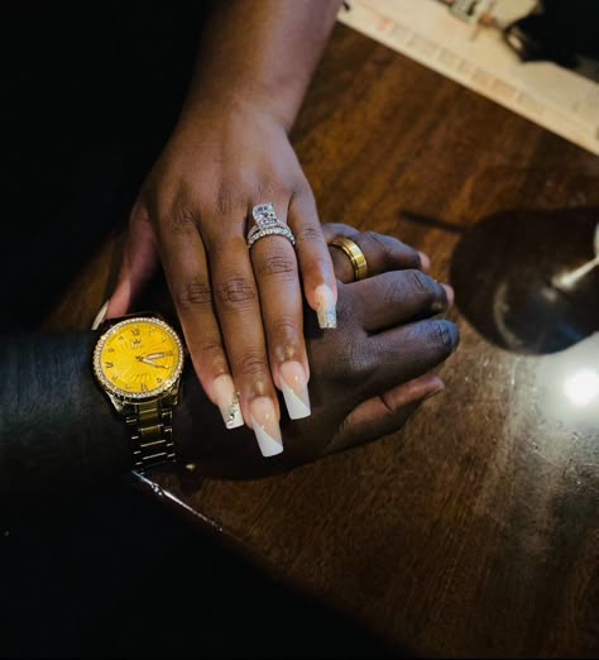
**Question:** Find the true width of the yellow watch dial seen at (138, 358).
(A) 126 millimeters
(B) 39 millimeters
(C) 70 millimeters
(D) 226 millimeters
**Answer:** (B) 39 millimeters

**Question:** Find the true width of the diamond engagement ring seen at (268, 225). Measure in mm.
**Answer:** 21 millimeters

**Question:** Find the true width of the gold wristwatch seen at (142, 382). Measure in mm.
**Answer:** 34 millimeters

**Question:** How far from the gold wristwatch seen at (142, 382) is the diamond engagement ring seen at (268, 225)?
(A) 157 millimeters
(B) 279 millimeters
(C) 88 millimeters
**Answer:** (C) 88 millimeters

